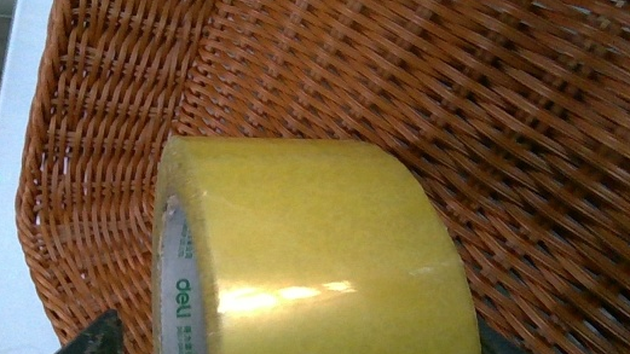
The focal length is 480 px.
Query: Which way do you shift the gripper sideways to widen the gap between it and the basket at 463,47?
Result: left
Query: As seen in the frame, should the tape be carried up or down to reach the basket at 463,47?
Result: up
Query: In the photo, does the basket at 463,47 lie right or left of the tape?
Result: right
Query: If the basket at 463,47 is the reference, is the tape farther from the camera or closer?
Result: closer
